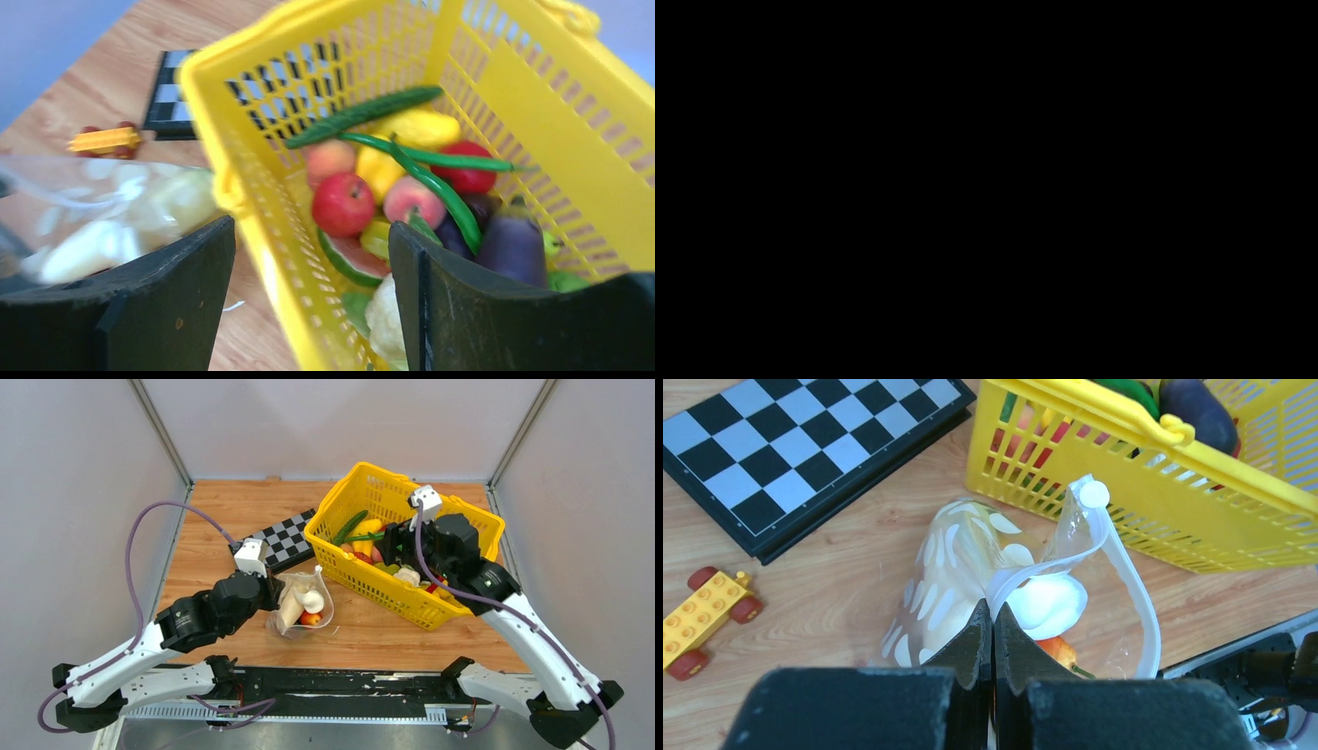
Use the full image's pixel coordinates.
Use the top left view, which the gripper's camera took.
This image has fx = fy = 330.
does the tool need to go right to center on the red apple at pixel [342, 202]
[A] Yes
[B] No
A

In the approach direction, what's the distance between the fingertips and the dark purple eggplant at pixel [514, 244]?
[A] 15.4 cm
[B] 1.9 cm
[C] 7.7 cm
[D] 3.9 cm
C

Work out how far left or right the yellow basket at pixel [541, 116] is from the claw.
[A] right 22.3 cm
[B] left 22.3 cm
A

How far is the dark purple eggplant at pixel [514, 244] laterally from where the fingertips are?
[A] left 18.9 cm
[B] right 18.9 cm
B

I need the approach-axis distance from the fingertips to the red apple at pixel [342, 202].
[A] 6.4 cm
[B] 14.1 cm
B

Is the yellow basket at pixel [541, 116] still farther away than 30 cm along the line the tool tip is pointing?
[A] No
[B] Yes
A

